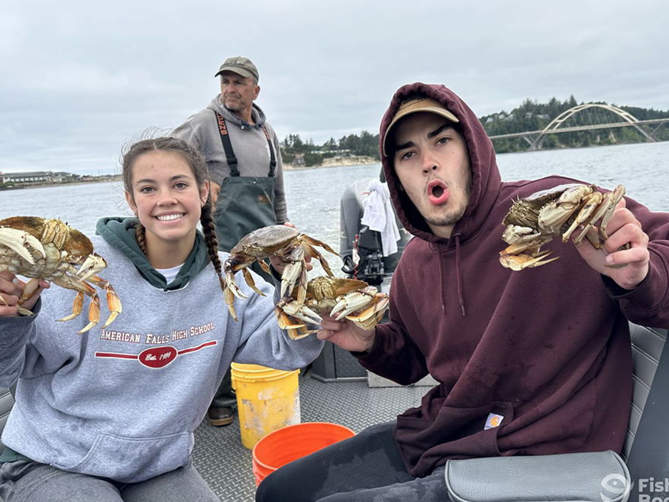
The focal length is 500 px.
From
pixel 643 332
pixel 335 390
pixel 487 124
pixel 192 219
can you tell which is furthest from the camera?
pixel 487 124

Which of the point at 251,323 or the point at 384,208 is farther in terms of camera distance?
the point at 384,208

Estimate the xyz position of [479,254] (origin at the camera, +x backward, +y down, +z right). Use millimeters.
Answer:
(-2008, 15, 586)

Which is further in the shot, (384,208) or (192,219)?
(384,208)

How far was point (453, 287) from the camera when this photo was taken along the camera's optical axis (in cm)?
207

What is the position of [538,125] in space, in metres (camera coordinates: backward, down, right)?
(-40.48, -10.19, 16.62)

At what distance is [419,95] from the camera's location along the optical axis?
6.94 ft

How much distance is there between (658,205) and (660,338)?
12.8m

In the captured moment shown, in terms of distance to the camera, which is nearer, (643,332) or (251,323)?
(643,332)

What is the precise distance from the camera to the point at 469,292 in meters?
2.02

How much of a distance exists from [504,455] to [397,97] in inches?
57.4

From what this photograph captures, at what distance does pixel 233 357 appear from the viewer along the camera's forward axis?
2422 millimetres

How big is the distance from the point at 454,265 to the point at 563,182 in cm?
56

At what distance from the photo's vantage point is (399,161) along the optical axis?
2.22m

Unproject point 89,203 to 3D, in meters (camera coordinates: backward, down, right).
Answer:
(-23.54, -2.17, -11.22)

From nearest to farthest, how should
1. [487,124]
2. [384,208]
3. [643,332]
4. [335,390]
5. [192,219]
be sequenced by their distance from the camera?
1. [643,332]
2. [192,219]
3. [335,390]
4. [384,208]
5. [487,124]

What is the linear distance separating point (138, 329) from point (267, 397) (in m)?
1.48

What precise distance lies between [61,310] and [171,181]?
696 millimetres

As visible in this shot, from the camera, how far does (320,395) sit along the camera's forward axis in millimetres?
4405

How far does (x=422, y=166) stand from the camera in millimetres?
2103

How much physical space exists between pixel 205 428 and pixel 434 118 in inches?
121

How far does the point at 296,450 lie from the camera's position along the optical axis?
278cm

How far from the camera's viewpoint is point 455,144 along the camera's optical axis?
6.87 feet
